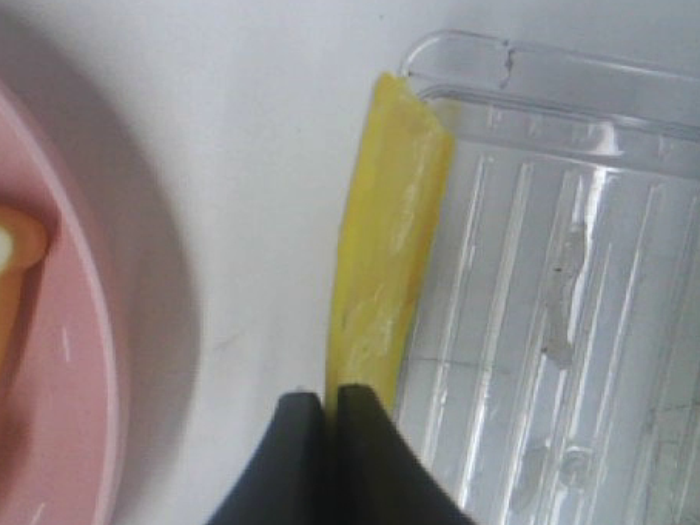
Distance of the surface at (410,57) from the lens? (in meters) about 0.192 meters
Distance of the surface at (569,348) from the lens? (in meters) about 0.206 meters
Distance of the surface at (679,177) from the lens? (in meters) about 0.200 meters
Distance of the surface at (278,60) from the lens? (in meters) about 0.192 meters
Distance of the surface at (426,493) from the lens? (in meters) about 0.087 meters
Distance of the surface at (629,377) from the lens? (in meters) about 0.207 meters
